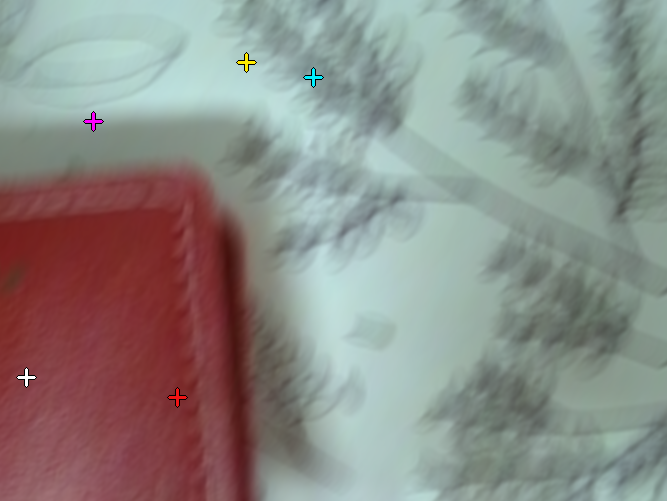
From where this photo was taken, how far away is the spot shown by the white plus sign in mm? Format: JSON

{"value_mm": 113}

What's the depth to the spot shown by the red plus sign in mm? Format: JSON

{"value_mm": 112}

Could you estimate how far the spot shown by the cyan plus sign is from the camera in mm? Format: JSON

{"value_mm": 123}

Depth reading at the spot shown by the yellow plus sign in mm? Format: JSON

{"value_mm": 124}

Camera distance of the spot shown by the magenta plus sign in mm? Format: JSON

{"value_mm": 126}

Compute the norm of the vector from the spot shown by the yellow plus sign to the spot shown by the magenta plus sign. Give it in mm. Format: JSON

{"value_mm": 21}

